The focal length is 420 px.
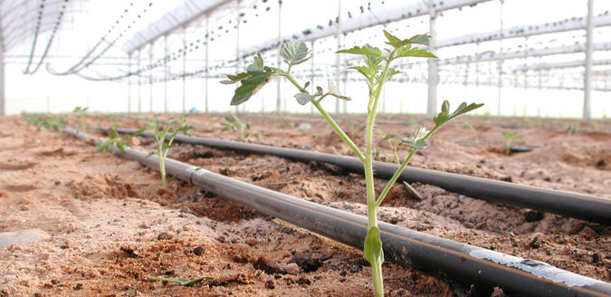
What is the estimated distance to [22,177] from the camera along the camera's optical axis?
10.2 ft

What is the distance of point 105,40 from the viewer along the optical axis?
74.1ft

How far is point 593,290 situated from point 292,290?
0.77 meters

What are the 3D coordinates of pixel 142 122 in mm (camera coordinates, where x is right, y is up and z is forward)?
(-4772, 756, 12367)

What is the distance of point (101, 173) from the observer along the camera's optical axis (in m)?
3.14

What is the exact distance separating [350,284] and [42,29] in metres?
25.8

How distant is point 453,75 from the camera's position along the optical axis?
1334 inches

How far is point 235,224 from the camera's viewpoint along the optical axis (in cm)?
211

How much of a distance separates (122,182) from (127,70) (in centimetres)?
3122

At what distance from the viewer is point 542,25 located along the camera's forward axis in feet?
63.4

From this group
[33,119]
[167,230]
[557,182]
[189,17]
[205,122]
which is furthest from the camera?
[189,17]

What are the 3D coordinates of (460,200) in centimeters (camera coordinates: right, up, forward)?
(91, -30, 247)

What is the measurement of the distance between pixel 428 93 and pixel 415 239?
13.3 meters

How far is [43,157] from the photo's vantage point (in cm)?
451

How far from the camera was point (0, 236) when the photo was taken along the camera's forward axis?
5.57 feet

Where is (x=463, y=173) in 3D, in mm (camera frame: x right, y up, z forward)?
(1156, -183, 3100)

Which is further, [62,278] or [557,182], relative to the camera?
[557,182]

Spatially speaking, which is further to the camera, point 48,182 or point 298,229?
point 48,182

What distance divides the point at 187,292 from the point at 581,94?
50.7 metres

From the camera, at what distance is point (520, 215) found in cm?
220

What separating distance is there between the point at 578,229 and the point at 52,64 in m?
34.6

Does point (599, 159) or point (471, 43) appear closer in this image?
point (599, 159)

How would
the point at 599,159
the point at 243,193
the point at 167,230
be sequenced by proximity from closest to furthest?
the point at 167,230, the point at 243,193, the point at 599,159
